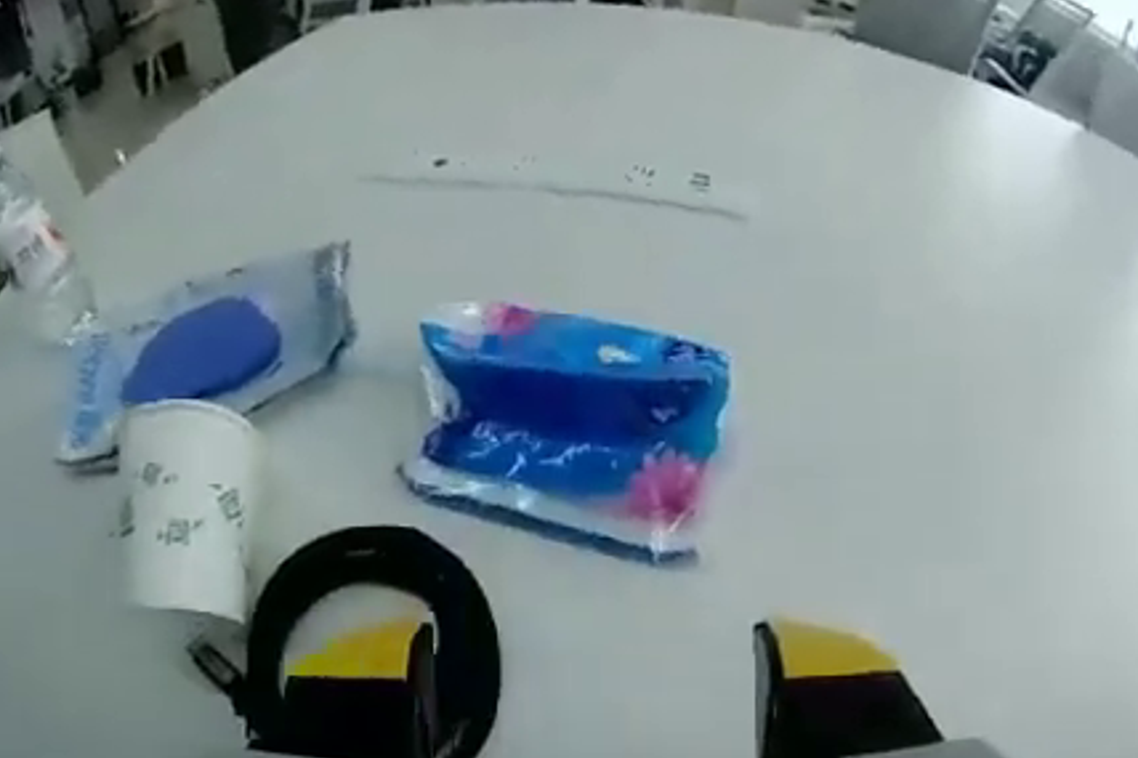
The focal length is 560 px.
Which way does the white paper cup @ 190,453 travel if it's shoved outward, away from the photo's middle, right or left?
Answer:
left
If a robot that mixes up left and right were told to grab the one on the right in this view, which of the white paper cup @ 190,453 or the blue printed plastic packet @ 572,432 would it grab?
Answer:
the white paper cup
